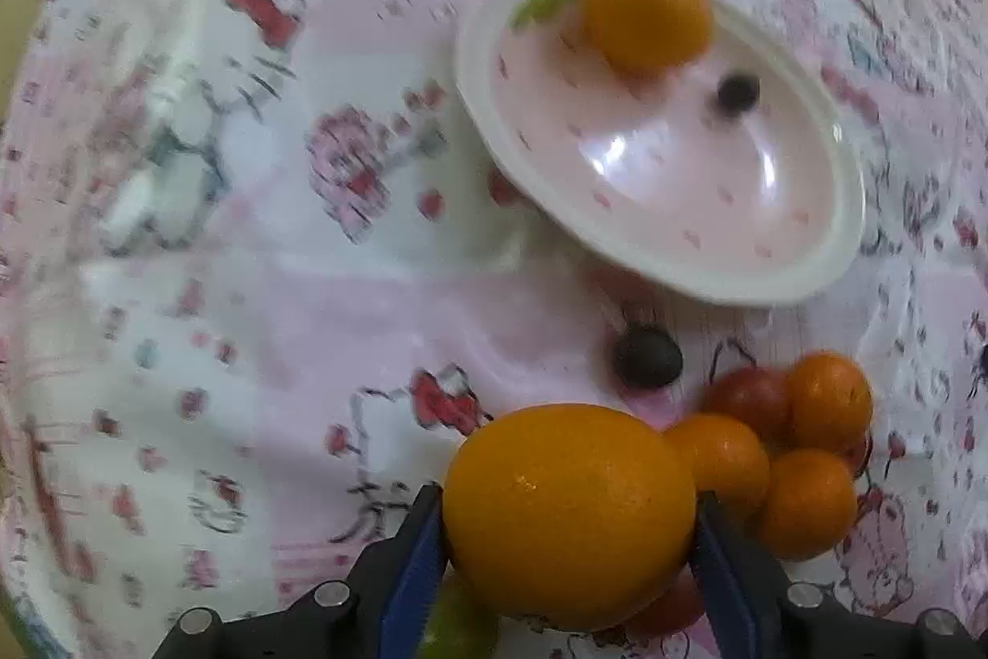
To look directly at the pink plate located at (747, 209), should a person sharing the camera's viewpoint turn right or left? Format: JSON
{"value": "right"}

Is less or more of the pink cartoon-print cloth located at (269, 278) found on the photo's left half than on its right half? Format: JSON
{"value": "more"}

